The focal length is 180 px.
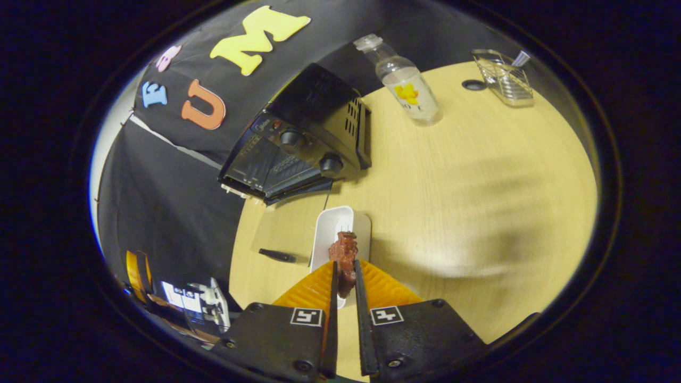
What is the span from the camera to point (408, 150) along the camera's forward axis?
254 millimetres

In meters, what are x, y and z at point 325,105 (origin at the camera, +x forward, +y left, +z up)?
(0.240, 0.025, 0.164)

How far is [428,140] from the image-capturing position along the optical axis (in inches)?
9.18

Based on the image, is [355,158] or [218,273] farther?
[218,273]

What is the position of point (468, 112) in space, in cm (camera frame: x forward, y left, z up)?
(19.2, -21.0, 15.5)

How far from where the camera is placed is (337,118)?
9.85 inches

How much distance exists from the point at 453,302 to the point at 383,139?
31.5 cm

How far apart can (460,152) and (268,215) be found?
1.706 ft

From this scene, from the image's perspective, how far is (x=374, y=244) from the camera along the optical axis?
0.223 m

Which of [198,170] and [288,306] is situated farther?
[198,170]

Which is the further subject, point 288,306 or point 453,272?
point 453,272

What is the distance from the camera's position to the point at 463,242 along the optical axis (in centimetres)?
14.5

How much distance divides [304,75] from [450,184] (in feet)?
1.010

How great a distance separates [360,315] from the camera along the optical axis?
0.223 feet

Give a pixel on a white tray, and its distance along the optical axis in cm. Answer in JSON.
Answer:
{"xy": [330, 233], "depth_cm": 24.7}

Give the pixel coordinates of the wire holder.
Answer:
[503, 76]

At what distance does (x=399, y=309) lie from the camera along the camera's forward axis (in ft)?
0.207

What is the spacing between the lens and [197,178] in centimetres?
83.6

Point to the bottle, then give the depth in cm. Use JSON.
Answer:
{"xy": [404, 85], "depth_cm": 17.7}

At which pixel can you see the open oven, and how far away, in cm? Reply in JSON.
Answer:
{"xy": [302, 143], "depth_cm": 20.9}

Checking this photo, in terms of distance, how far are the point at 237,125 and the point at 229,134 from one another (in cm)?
10.5
